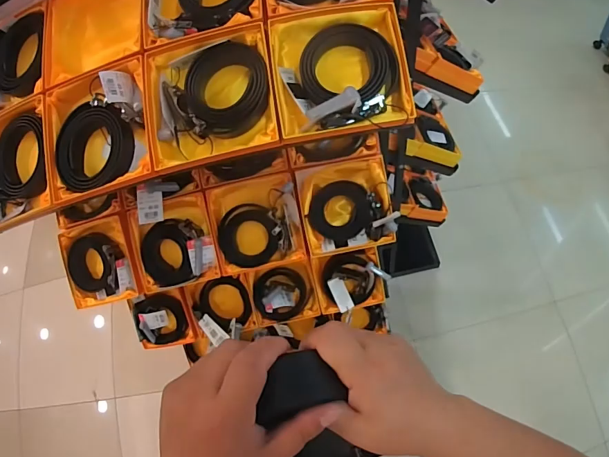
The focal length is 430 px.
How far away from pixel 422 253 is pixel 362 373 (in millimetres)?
1383

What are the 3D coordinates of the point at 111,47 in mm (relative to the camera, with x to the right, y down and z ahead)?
(-276, -246, 502)

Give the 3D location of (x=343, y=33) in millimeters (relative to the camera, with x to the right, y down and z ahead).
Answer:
(35, -225, 454)

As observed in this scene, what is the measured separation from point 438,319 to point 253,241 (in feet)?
3.035

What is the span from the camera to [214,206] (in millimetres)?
712

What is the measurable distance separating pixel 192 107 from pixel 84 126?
150mm

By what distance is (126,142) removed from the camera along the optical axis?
19.23 inches

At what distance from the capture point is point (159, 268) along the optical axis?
734 millimetres

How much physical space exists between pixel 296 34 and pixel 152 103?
0.611 ft

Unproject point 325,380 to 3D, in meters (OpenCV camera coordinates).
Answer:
(0.012, 0.101, 0.270)

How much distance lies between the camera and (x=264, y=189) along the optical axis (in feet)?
2.340

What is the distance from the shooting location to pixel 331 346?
270 millimetres

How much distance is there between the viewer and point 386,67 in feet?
1.529

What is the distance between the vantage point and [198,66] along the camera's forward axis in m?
0.467

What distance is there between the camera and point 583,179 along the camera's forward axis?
1.589m

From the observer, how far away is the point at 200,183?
0.701 m

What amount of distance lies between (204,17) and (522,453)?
0.551 meters
